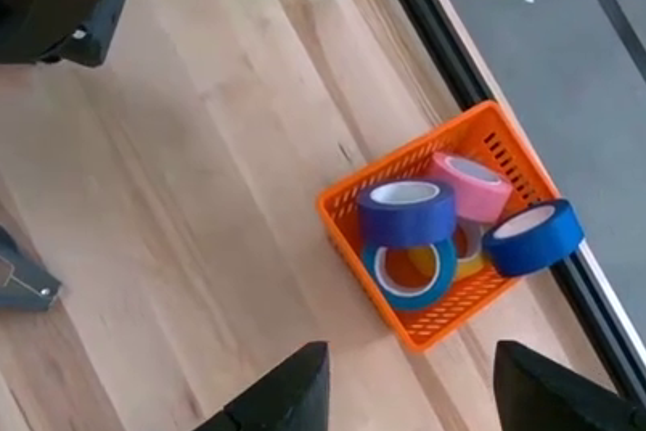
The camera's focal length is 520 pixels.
(1) Relative to the gripper, is the orange bin @ (449, 248) on the left? Reply YES or NO.
Solution: NO
(2) Could you estimate how far the orange bin @ (449, 248) is from the camera (centimeters)?
Solution: 33.1
